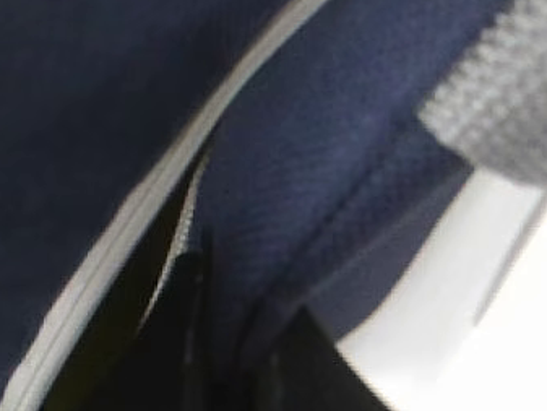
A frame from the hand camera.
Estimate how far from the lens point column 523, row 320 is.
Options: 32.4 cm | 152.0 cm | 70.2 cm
32.4 cm

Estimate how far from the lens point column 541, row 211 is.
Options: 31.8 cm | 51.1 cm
31.8 cm

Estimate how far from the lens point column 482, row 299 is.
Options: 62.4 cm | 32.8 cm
32.8 cm

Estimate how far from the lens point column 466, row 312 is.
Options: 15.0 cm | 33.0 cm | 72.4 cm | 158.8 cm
33.0 cm

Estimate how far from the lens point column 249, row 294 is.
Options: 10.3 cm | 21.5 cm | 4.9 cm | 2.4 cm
10.3 cm

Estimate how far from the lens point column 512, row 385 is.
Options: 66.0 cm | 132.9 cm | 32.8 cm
32.8 cm

